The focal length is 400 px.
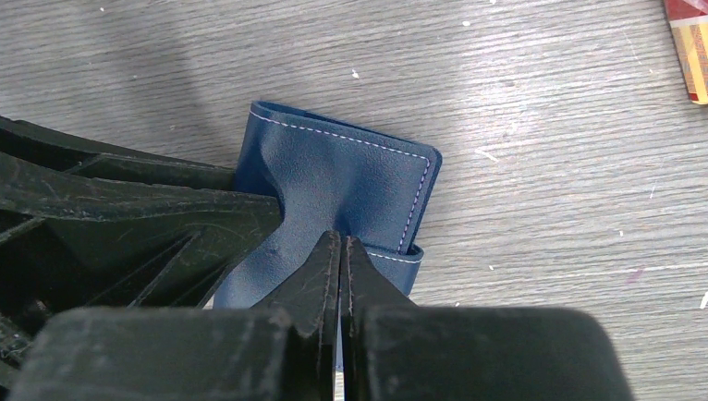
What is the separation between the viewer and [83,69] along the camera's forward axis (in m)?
0.156

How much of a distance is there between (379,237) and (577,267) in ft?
0.305

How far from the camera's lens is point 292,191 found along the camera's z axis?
0.153 m

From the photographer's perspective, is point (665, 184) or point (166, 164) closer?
point (166, 164)

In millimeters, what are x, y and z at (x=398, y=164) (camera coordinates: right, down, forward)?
(17, -13, 149)

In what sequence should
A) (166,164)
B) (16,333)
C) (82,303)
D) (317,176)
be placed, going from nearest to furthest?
(16,333) → (82,303) → (166,164) → (317,176)

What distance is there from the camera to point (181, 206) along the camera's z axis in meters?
0.112

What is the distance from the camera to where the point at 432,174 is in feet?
0.493

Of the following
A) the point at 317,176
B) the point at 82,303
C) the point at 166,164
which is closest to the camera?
the point at 82,303

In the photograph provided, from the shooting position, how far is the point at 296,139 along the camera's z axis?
5.78 inches

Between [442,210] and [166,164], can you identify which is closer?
[166,164]

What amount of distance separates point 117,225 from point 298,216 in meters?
0.068

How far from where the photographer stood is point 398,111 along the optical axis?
6.25 inches

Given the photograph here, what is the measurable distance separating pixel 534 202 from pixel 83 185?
16.0 centimetres

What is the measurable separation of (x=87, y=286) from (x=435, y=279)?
133mm

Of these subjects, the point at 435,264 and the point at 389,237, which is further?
the point at 435,264

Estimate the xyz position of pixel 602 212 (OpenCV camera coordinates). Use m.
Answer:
(0.105, 0.005, 0.170)

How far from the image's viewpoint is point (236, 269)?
0.540ft

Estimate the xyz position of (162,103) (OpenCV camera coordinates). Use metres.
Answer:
(-0.077, -0.039, 0.160)

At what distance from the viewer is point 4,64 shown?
0.511 feet

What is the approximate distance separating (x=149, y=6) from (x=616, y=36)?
176 mm

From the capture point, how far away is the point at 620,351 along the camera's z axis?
19.1 centimetres

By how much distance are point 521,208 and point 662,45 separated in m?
0.078
